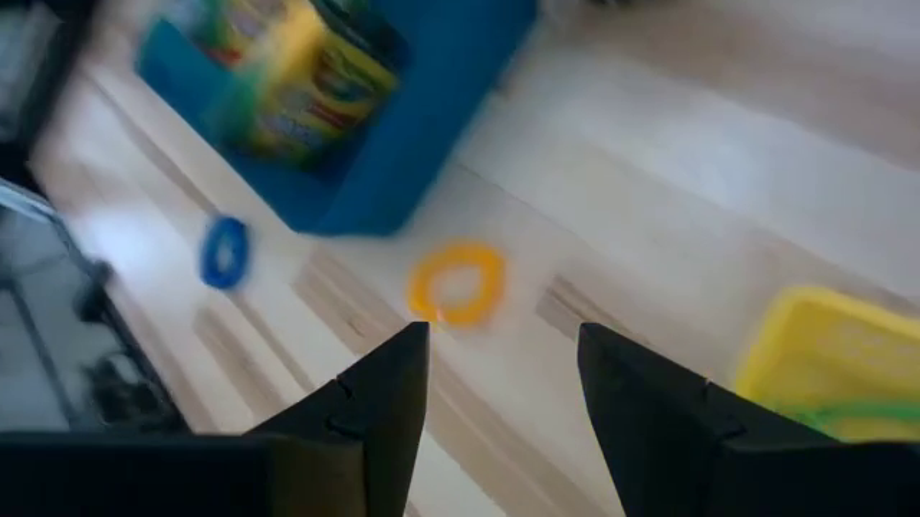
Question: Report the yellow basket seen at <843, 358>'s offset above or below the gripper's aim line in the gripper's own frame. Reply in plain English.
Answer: According to the wrist camera, the yellow basket seen at <843, 358> sits relative to the claw's center line at 3.8 cm down.

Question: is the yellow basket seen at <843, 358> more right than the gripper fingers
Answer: yep

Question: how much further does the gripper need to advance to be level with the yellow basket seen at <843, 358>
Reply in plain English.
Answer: Along where the gripper points, the separation between its tips and the yellow basket seen at <843, 358> is 5.1 cm.

